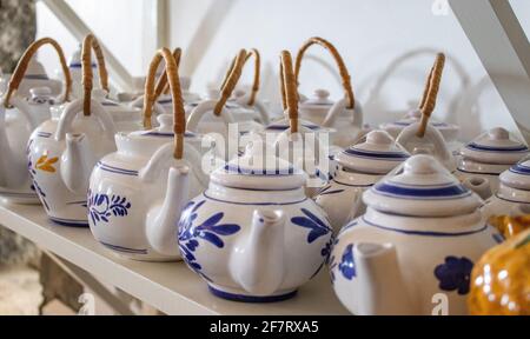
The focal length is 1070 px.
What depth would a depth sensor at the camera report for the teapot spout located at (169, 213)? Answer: 112.3 centimetres
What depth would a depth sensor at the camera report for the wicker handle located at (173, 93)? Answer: 113.4 centimetres
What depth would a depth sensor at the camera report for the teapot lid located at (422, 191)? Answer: 94.4 centimetres
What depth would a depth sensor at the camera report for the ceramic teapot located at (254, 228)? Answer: 97.4 centimetres
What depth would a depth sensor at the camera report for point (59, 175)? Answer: 131.5 centimetres
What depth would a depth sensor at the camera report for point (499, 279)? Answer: 85.9 centimetres
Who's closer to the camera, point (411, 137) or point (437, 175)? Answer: Point (437, 175)
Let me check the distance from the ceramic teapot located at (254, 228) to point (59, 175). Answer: 42.2 centimetres
